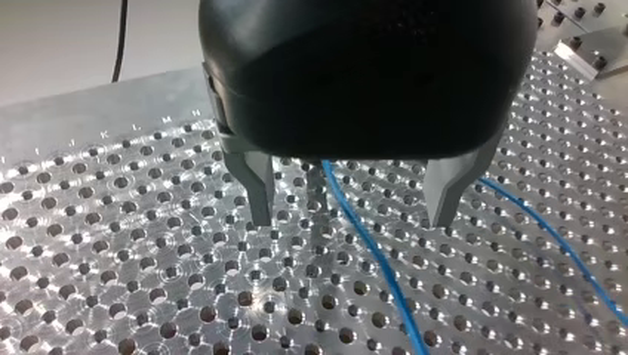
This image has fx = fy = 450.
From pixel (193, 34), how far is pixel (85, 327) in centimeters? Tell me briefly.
Approximately 25 cm.
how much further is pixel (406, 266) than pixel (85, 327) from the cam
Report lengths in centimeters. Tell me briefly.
4 cm.
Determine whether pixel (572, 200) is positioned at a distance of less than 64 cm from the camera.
Yes
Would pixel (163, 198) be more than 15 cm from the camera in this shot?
Yes
